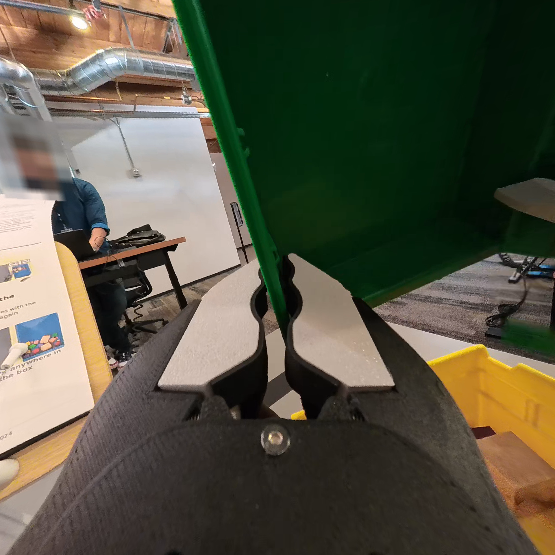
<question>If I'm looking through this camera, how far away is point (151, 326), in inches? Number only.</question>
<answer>112</answer>
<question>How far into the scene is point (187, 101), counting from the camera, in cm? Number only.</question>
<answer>309</answer>
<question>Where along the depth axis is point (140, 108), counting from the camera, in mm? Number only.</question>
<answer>3584</answer>
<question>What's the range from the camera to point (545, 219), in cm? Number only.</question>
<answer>15</answer>
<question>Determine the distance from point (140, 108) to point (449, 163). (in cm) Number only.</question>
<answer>479</answer>
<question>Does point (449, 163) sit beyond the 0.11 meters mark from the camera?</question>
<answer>yep</answer>
